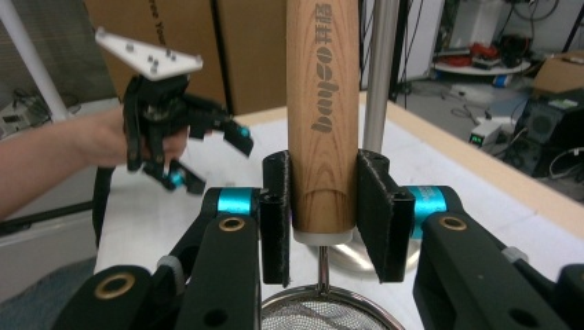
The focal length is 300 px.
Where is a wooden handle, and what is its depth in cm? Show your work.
Position in the image: (322, 19)
Edge pixels: (288, 122), (357, 122)
Apparent size = 357 - 288 = 69 px
True size ~ 2.3 cm
Depth = focal length * true size / apparent size = 300 * 2.3 / 69 = 10.0 cm
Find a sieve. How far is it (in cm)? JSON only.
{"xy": [318, 305], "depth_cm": 12.4}
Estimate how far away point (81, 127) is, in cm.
32.6
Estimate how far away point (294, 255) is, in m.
0.331
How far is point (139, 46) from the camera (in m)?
0.277
